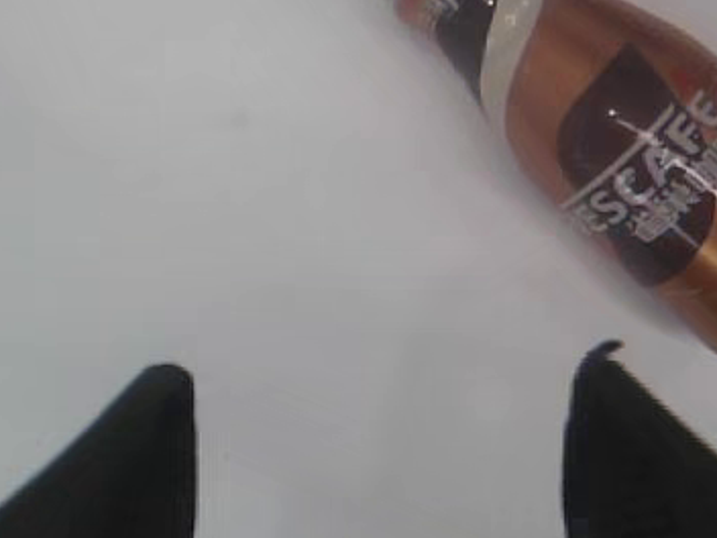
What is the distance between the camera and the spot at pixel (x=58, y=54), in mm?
286

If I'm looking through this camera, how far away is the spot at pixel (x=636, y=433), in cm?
10.1

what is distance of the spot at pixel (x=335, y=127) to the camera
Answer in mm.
291

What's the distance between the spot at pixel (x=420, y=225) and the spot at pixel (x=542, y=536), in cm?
9.8

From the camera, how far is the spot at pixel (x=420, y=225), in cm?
29.4

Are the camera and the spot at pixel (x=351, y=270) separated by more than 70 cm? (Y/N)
N.

